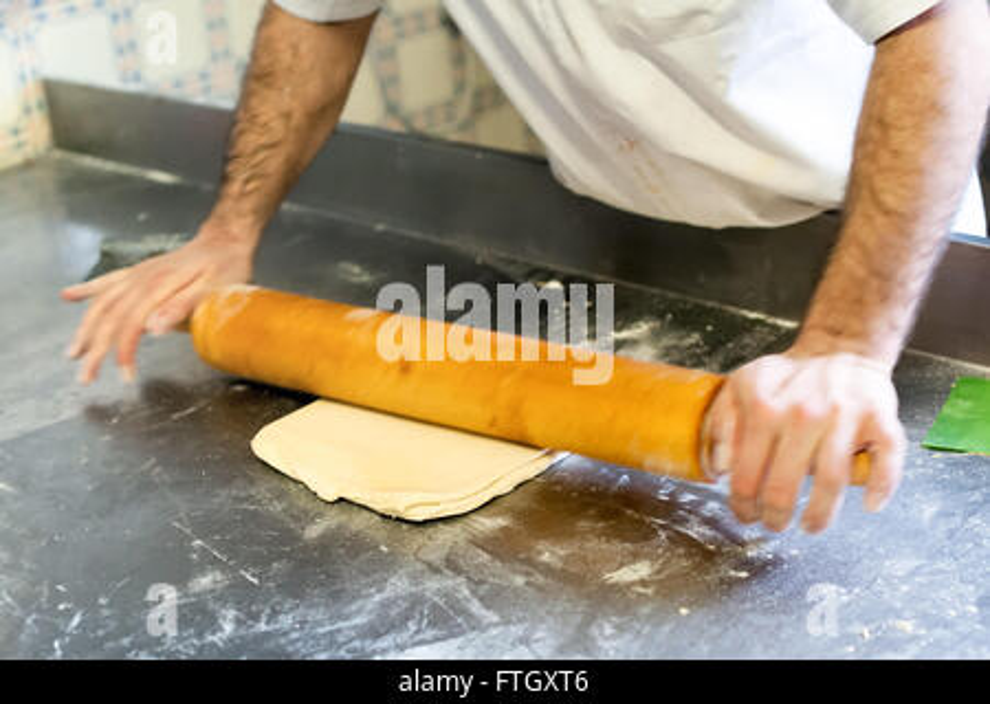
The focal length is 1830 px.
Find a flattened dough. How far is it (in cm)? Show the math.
Location: (394, 460)
Edges: (251, 441), (546, 467)
Apparent span = √((546 − 251)² + (467 − 441)²) = 296 px
Actual span ≈ 19.0 cm
Depth = focal length × actual span ÷ apparent span = 1830 × 19.0 ÷ 296 = 117.5 cm
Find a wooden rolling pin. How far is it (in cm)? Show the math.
Location: (463, 386)
Edges: (192, 320), (865, 465)
Apparent span = √((865 − 192)² + (465 − 320)²) = 688 px
Actual span ≈ 44.5 cm
Depth = focal length × actual span ÷ apparent span = 1830 × 44.5 ÷ 688 = 118.4 cm
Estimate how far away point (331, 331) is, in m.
1.24
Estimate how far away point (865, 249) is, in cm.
111.5
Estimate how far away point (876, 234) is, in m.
1.11
